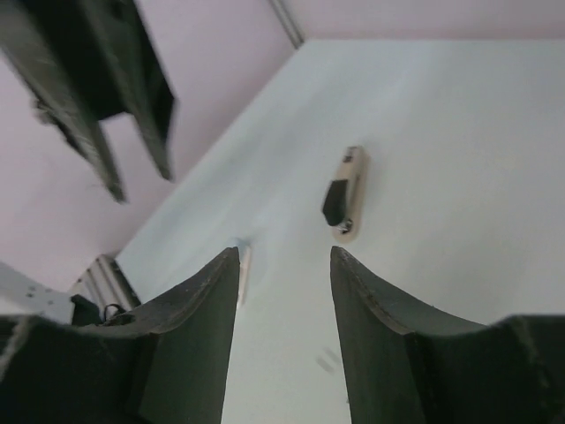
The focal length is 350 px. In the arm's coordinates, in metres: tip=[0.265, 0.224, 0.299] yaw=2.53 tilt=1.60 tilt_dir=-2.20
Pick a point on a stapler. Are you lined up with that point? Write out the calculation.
Stapler: pixel (342, 207)
Where the gripper would land if lowered vertically: (425, 397)
Offset right in the image ~ -0.039 m
Offset up in the image ~ 0.225 m
Image right, in the arm's axes = (cos(yaw), sin(yaw)) = (cos(2.53), sin(2.53)) = (-0.819, 0.574)
Image up, in the arm's axes = (-sin(yaw), cos(yaw)) = (-0.574, -0.819)
Move = offset right * image right + offset up * image up = -0.039 * (-0.819, 0.574) + 0.225 * (-0.574, -0.819) = (-0.097, -0.207) m
New position = tip + move = (0.265, 0.224) + (-0.097, -0.207) = (0.168, 0.017) m
Length of the move = sqrt((-0.097)**2 + (-0.207)**2) = 0.229 m
Lined up (within 0.02 m)? 0.229 >= 0.02, so no
